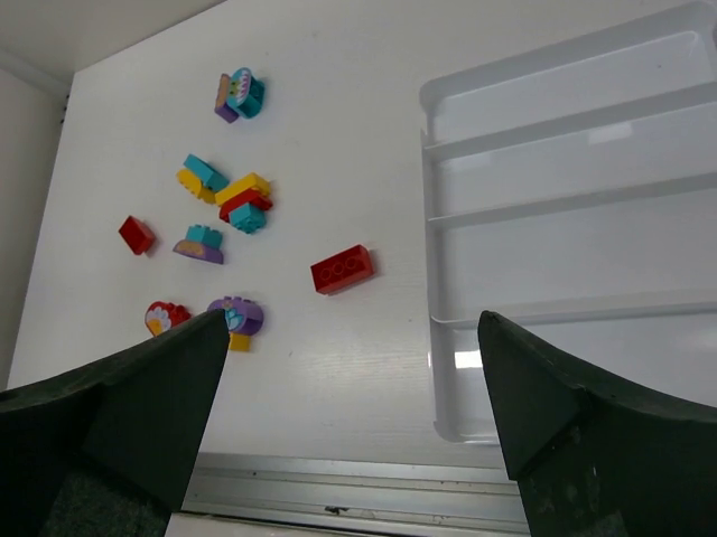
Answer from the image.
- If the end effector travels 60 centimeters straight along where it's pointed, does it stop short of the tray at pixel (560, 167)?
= no
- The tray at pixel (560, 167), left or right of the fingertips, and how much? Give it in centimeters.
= right 18.8
